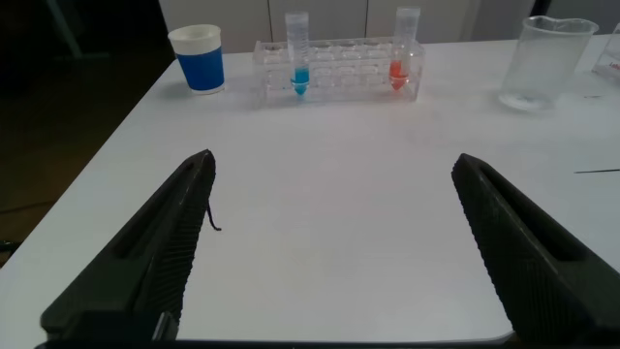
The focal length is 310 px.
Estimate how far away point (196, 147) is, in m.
0.397
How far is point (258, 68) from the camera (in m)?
0.442
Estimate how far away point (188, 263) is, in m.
0.089
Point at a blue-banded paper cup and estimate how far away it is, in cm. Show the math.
Location: (195, 39)
Opposite edges: (194, 26), (198, 93)
Size in pixels = √((198 - 194)² + (93 - 26)²) = 67 px
True size ≈ 10.3 cm
Depth = focal length × true size / size in pixels = 310 × 10.3 / 67 = 47.7 cm
